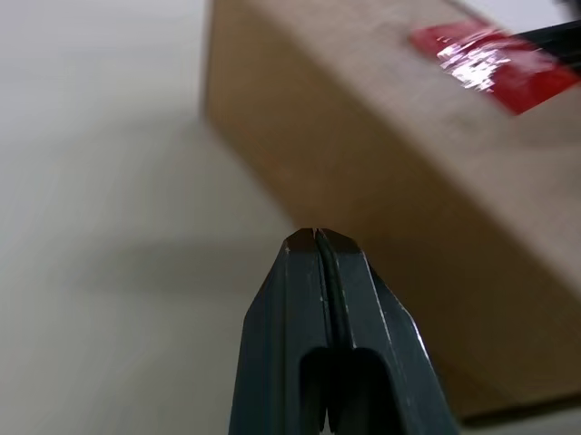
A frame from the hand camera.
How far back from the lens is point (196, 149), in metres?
0.127 metres
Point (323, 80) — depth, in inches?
3.2 inches
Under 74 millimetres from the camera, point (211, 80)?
no
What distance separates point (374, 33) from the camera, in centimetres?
10.0 centimetres
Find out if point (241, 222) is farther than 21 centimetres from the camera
no
